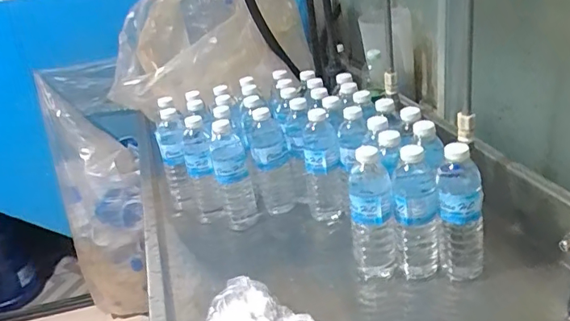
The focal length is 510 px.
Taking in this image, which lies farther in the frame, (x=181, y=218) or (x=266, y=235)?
(x=181, y=218)

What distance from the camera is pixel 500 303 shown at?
688 mm

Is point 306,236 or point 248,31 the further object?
point 248,31

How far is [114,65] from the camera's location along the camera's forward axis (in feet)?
5.425

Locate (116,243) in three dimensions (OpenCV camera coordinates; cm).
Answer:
(-61.2, 30.4, 185.9)

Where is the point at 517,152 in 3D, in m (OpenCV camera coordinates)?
(0.430, -0.016, 0.944)

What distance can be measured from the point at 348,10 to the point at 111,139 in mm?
984

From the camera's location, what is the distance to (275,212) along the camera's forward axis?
3.306 ft

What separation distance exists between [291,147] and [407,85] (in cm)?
53.2

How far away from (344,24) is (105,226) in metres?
1.111

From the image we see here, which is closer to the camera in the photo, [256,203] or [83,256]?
[256,203]

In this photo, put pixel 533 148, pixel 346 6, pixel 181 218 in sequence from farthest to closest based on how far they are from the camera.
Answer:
pixel 346 6 > pixel 181 218 > pixel 533 148

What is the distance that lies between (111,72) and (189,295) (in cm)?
109.2

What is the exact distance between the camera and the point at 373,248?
29.57 inches

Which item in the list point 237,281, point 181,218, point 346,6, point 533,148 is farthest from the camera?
point 346,6

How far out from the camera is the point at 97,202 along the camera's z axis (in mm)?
1804

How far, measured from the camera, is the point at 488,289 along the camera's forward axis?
0.708m

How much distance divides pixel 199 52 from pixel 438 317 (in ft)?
2.467

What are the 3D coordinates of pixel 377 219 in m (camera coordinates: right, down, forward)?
(0.132, 0.085, 0.732)

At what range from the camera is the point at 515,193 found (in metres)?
0.830

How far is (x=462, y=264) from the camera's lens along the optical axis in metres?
0.746

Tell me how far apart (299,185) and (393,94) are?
0.869 feet

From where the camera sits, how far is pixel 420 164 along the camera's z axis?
74.4 cm
